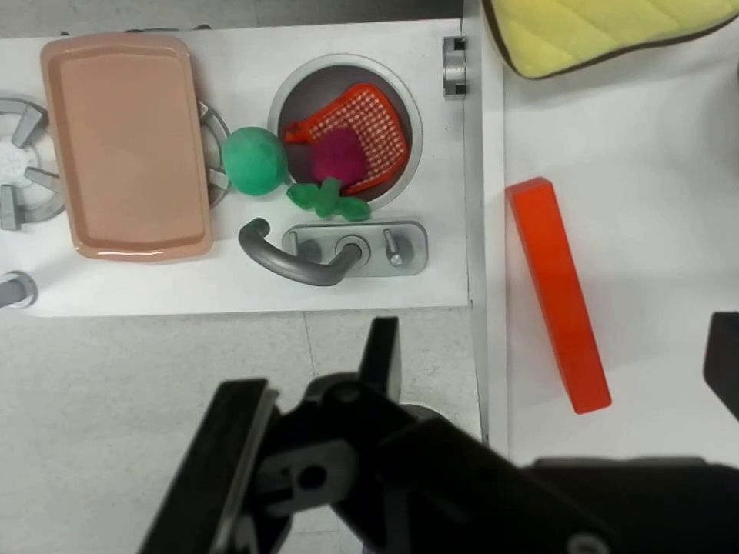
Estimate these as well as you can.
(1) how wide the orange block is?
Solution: 0.7in.
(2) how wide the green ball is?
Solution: 2.3in.
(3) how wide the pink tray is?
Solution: 5.7in.
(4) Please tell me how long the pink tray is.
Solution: 8.8in.
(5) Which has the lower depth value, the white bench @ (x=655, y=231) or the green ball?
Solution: The white bench.
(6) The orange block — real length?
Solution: 3.8in.
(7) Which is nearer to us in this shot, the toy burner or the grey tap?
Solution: The grey tap.
